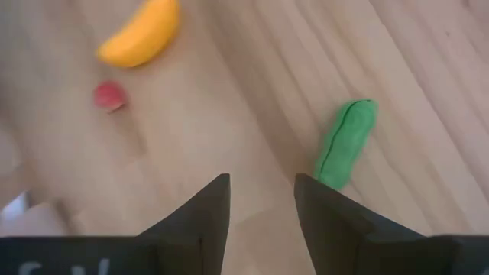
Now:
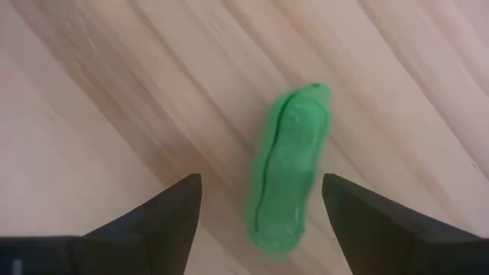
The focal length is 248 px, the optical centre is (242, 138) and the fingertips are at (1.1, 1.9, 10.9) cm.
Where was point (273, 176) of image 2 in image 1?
[336, 146]
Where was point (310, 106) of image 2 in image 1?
[364, 111]
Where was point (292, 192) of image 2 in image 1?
[346, 156]
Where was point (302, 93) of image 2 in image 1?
[361, 103]
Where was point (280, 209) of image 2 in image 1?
[337, 164]
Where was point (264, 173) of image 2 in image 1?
[331, 144]
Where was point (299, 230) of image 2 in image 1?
[347, 178]
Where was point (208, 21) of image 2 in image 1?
[313, 55]
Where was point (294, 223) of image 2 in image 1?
[345, 174]
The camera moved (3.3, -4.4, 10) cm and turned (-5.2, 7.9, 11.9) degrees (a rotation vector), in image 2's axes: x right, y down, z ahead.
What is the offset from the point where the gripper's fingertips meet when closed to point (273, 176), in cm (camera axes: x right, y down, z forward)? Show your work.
Same point in image 1: (336, 146)
Lens distortion: small
Without the rotation = (336, 146) rotated by (5.2, -7.9, -11.9) degrees = (297, 108)
Parallax in y = 108 - 176 = -68 px
Pixels from centre = 108 - 138 = -30 px
Depth = (focal length × move down - pixels from centre × move ahead) / parallax = (248 × (-4.4) - (-30) × 10) / (-68) = (-1091.2 - (-300)) / (-68) = -791.2 / (-68) = 11.6 cm
Right of the camera = (x - centre x) × depth / focal length = (273 - 242) × 11.6 / 248 = 1.4 cm
Down from the camera = (y - centre y) × depth / focal length = (176 - 138) × 11.6 / 248 = 1.8 cm
Offset = (right, down, depth) - fingertips = (1.4, 1.8, 11.6) - (1.1, 1.9, 10.9) = (0.3, -0.1, 0.7) cm
Between the fingers? maybe
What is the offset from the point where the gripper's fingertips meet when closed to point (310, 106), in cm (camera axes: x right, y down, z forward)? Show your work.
Same point in image 1: (364, 111)
Lens distortion: small
Without the rotation = (364, 111) rotated by (5.2, -7.9, -11.9) degrees = (316, 70)
Parallax in y = 70 - 106 = -36 px
Pixels from centre = 70 - 138 = -68 px
Depth = (focal length × move down - pixels from centre × move ahead) / parallax = (248 × (-4.4) - (-68) × 10) / (-36) = (-1091.2 - (-680)) / (-36) = -411.2 / (-36) = 11.4 cm
Right of the camera = (x - centre x) × depth / focal length = (310 - 242) × 11.4 / 248 = 3.1 cm
Down from the camera = (y - centre y) × depth / focal length = (106 - 138) × 11.4 / 248 = -1.5 cm
Offset = (right, down, depth) - fingertips = (3.1, -1.5, 11.4) - (1.1, 1.9, 10.9) = (2.0, -3.4, 0.5) cm
Between the fingers? no
